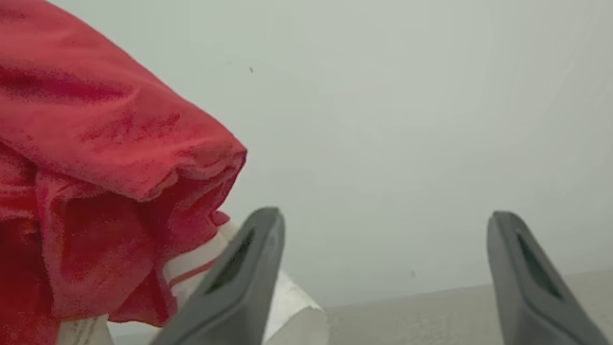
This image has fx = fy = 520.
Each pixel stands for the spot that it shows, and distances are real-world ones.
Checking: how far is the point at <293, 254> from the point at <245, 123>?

about 20.5 cm

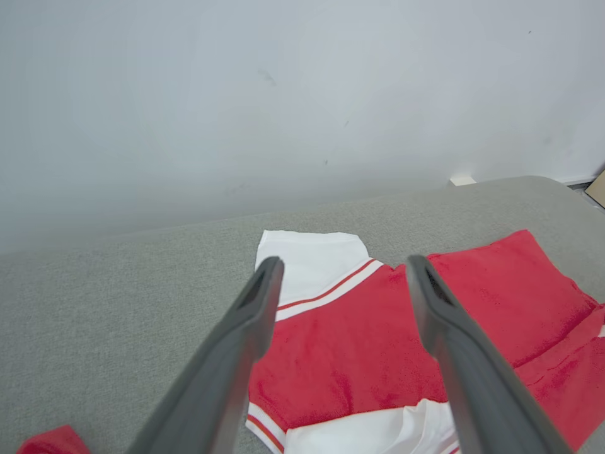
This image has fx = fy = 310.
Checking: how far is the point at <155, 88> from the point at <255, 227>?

about 25.7 cm

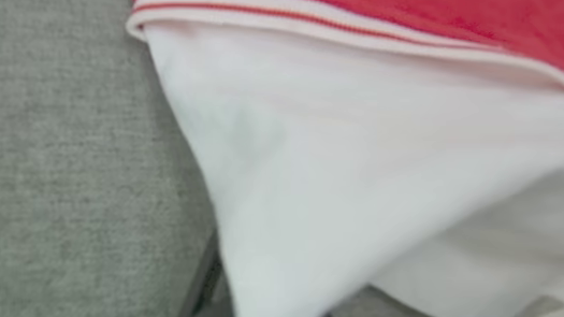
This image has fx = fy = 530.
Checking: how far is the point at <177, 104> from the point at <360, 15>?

about 5.0 cm

